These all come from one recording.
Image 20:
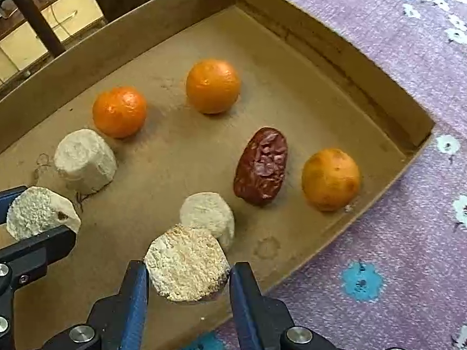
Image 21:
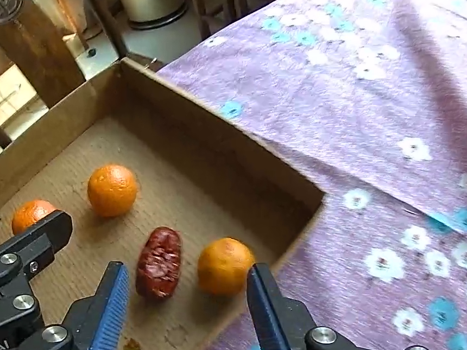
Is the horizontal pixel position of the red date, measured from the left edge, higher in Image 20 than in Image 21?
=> yes
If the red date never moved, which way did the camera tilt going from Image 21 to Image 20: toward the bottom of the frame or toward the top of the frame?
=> toward the bottom of the frame
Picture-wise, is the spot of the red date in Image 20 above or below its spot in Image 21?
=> above
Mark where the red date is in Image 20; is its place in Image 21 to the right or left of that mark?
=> left
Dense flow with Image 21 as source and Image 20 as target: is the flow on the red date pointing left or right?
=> right
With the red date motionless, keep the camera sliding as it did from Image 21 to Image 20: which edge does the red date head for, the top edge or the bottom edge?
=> the top edge
